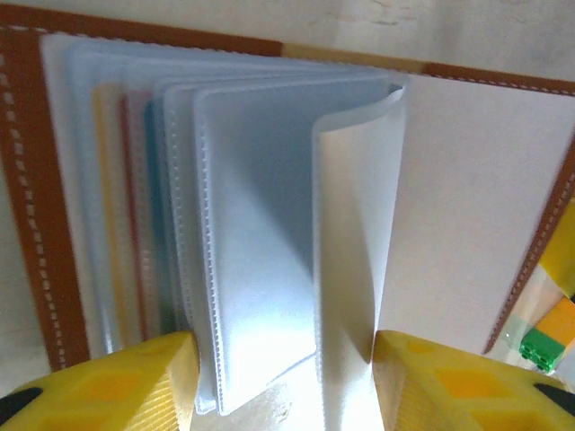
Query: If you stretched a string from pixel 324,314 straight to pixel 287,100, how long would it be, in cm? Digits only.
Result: 5.6
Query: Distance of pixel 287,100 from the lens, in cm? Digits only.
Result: 8.1
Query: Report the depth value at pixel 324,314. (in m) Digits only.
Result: 0.095
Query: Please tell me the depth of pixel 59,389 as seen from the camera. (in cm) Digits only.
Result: 6.3
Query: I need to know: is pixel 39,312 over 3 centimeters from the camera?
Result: Yes.
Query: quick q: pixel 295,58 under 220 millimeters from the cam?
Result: Yes.
